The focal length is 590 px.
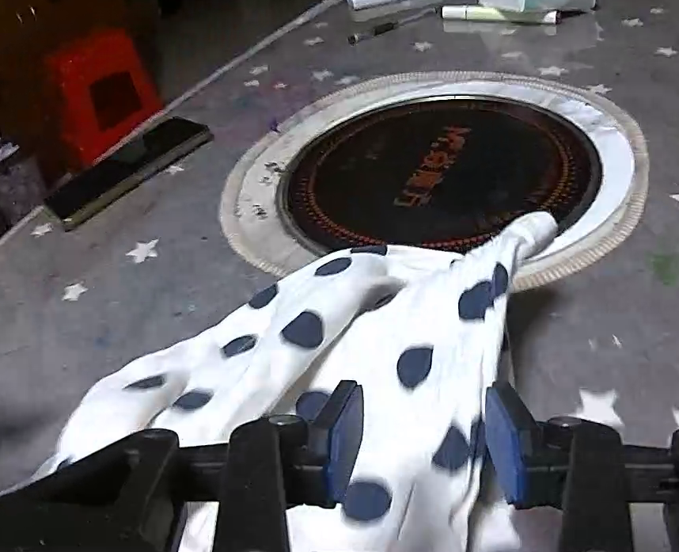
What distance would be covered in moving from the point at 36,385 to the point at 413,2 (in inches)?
26.35

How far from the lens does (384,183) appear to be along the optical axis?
0.421 m

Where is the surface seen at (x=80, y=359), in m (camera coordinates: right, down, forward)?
(-0.162, 0.052, 0.338)

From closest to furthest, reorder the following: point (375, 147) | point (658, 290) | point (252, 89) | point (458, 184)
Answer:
point (658, 290)
point (458, 184)
point (375, 147)
point (252, 89)

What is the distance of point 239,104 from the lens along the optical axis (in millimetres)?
581

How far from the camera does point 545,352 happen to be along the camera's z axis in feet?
0.889

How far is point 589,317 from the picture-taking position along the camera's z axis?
280 millimetres

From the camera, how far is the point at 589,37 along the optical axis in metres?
0.564

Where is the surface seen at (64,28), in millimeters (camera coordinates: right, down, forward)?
(-1082, -917, 1937)

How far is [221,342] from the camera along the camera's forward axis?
29.8 centimetres

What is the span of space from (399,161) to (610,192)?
16.1 centimetres

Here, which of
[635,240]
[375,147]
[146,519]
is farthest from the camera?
[375,147]

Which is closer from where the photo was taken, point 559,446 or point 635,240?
point 559,446

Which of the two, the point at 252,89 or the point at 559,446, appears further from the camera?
the point at 252,89

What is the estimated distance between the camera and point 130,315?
0.361 metres

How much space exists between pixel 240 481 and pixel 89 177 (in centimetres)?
50.0

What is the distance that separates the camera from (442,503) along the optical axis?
21.2 cm

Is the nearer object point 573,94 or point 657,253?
point 657,253

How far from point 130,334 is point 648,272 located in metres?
0.306

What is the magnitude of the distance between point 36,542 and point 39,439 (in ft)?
0.915

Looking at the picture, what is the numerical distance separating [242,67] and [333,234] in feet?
1.254

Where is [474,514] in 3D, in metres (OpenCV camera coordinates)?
(0.052, 0.096, 0.218)

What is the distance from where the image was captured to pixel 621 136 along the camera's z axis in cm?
40.4
